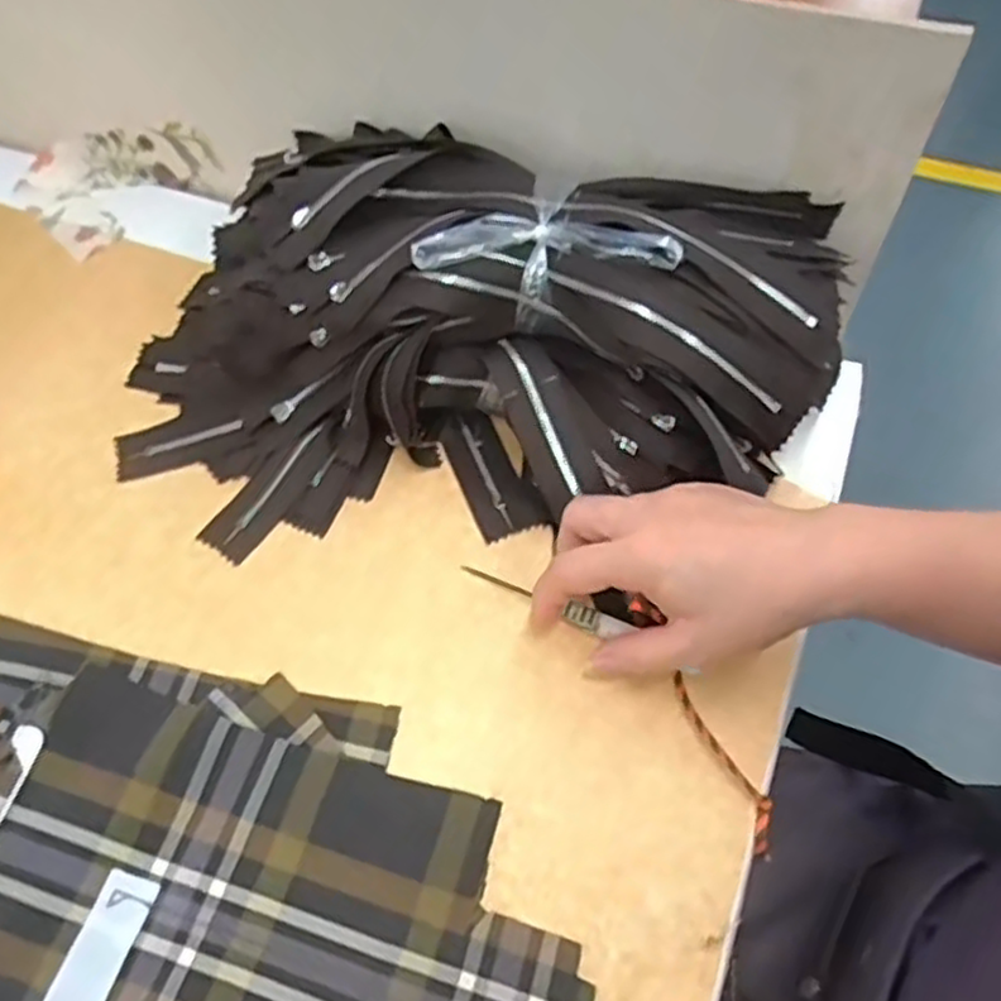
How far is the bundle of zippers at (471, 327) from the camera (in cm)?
44.2
